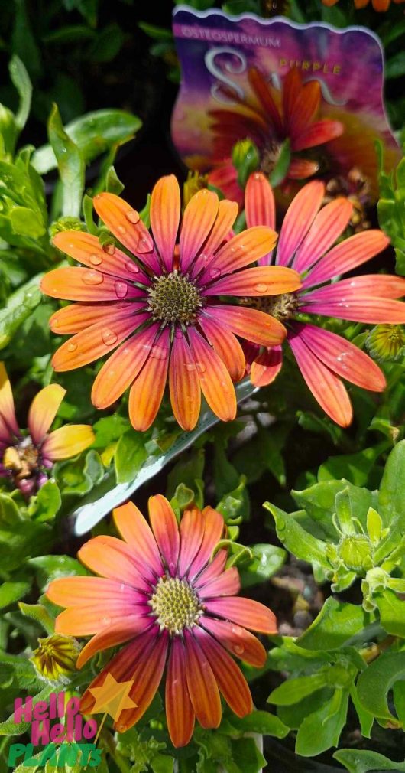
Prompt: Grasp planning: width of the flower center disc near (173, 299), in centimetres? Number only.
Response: 1.3

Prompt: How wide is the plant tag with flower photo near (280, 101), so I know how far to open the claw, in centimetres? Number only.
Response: 6.0

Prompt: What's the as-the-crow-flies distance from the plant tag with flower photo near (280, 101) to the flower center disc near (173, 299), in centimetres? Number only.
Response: 9.8

